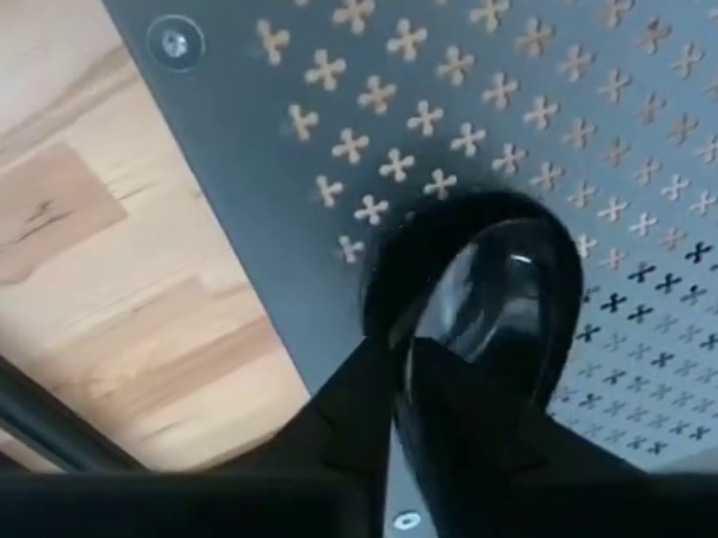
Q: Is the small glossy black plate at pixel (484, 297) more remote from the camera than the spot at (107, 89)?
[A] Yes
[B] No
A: B
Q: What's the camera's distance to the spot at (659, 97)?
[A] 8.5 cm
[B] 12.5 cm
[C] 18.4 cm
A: B
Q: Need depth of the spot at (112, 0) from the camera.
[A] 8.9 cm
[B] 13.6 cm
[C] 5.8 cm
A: A
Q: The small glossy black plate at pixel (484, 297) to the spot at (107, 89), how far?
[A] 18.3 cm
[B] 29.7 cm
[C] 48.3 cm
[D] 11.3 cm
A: A
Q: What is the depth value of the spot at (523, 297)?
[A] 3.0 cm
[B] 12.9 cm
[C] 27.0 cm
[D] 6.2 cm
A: B
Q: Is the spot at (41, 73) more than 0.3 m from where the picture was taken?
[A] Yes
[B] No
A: B
